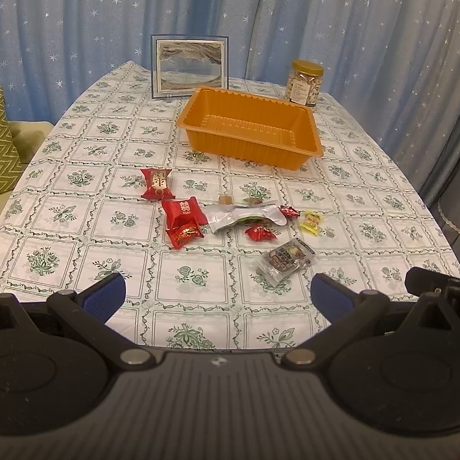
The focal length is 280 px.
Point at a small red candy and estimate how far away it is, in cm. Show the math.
Position in the image: (157, 190)
Endpoints: (157, 168), (158, 199)
Size in the image = √((158 - 157)² + (199 - 168)²) = 31 px
True size ≈ 4.8 cm
Depth = focal length · true size / size in the image = 280 · 4.8 / 31 = 43.4 cm
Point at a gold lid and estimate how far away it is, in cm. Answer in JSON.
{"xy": [304, 66], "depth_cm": 69.1}
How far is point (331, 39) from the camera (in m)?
0.832
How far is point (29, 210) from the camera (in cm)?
37.4
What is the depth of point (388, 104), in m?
0.974
